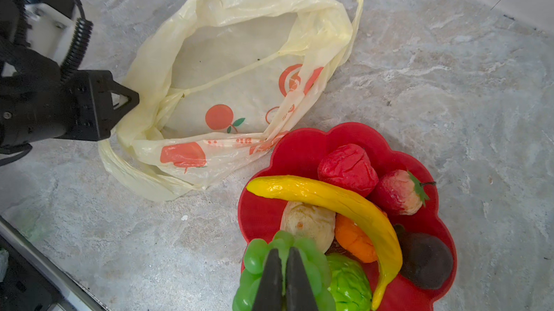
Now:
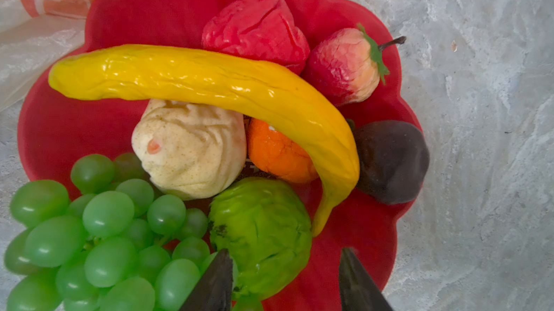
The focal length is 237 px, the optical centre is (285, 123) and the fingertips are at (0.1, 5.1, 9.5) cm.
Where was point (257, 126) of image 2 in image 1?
[343, 221]
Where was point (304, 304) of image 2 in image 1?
out of view
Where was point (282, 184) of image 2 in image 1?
[355, 262]
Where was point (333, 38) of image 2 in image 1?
[392, 176]
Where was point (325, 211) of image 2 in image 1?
[381, 288]
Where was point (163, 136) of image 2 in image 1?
[304, 221]
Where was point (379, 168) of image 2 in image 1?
[413, 264]
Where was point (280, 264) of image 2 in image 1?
[348, 310]
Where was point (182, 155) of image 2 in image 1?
[310, 233]
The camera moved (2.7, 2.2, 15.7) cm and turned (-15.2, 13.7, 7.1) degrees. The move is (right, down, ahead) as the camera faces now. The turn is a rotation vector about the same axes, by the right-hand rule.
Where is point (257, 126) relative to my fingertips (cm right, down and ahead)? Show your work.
Match in image 1: (343, 221)
Lens distortion: small
Without the rotation = (343, 221) rotated by (15.2, -13.7, -7.1) degrees = (290, 148)
Disparity in x = 290 - 257 = 33 px
Pixels from centre = 290 - 285 = 5 px
Depth = (focal length * move right - pixels from centre * move ahead) / disparity = (237 * 2.7 - 5 * 15.7) / 33 = (639.9 - 78.5) / 33 = 561.4 / 33 = 17.0 cm
Right of the camera = (x - centre x) * depth / focal length = (257 - 285) * 17.0 / 237 = -2.0 cm
Down from the camera = (y - centre y) * depth / focal length = (126 - 123) * 17.0 / 237 = 0.2 cm
Offset = (right, down, depth) - fingertips = (-2.0, 0.2, 17.0) - (0.1, 5.1, 9.5) = (-2.1, -4.9, 7.5) cm
If I closed now, would that point be between the fingertips? no
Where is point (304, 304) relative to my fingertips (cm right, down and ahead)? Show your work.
Match in image 1: out of view, so can't triangulate
Estimated depth ~ 16.0 cm
Right of the camera ~ 1.3 cm
Down from the camera ~ 11.4 cm
Offset = (right, down, depth) - fingertips = (1.3, 11.4, 16.0) - (0.1, 5.1, 9.5) = (1.2, 6.3, 6.5) cm
If I closed now, would that point be between the fingertips? no
